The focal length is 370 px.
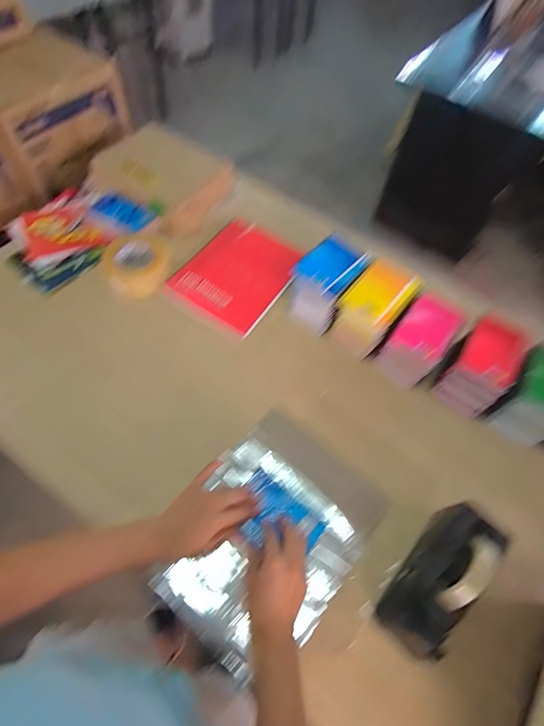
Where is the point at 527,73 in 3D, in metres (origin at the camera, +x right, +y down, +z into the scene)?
(1.379, -1.558, 1.971)

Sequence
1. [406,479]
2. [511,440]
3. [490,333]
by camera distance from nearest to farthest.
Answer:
[490,333] → [511,440] → [406,479]

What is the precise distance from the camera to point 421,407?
78.3 centimetres

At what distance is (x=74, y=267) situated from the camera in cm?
83.4

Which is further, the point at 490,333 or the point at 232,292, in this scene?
the point at 232,292

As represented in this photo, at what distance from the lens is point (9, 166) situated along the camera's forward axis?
890 millimetres

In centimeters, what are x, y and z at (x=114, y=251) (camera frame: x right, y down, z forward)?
(-34.5, -24.4, 80.0)

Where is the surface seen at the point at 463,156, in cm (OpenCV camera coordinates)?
(107.6, -116.1, 205.6)

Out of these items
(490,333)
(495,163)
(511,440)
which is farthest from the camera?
(495,163)

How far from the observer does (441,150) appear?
6.809 feet

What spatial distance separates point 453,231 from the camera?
2.286 metres

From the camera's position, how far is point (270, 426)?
0.802m

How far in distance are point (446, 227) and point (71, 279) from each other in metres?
2.239

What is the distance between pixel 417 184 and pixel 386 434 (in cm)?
198.8

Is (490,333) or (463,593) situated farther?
(490,333)

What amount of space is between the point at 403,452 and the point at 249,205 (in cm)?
72.2

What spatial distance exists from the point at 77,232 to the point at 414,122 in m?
2.005

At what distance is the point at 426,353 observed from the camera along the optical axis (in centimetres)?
63.5

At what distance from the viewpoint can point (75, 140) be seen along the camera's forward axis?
984mm

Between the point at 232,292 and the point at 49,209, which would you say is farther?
the point at 49,209

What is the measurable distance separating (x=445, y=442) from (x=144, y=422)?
24.46 inches

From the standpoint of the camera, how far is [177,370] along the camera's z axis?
0.724 metres

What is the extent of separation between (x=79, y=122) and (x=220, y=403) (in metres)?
0.846
